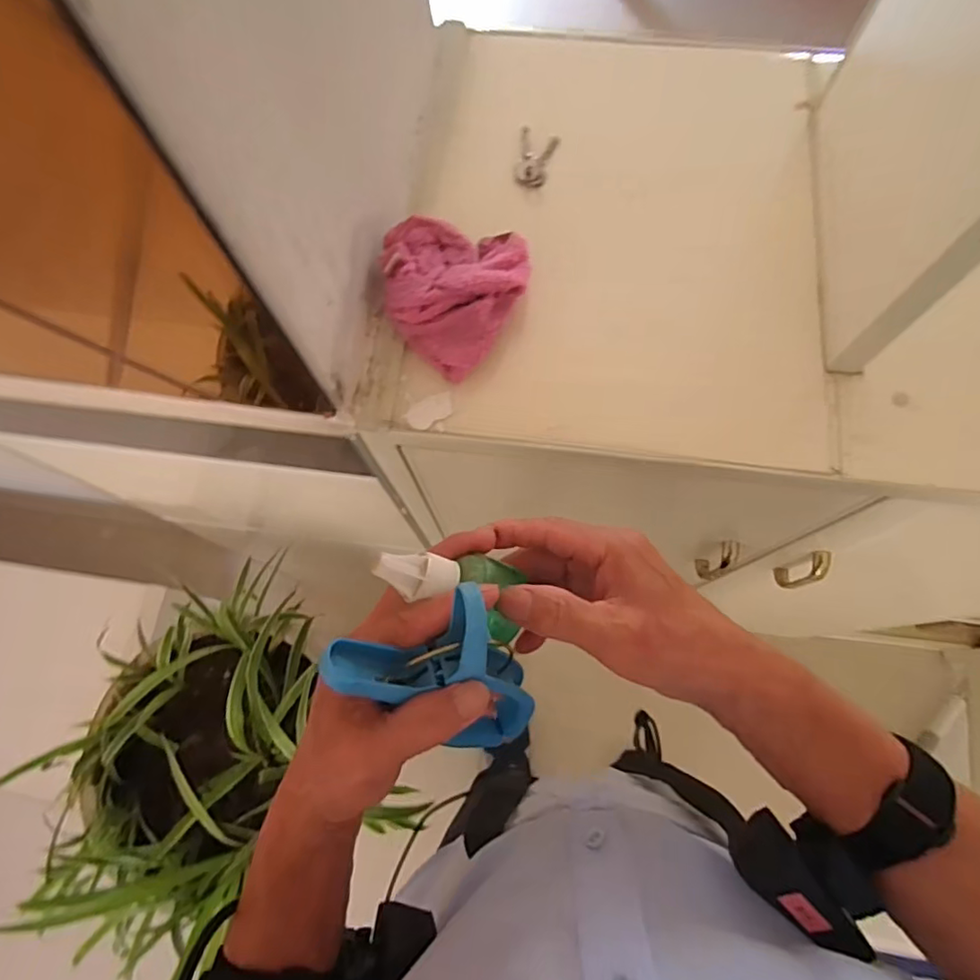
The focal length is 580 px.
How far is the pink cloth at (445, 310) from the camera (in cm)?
40.2
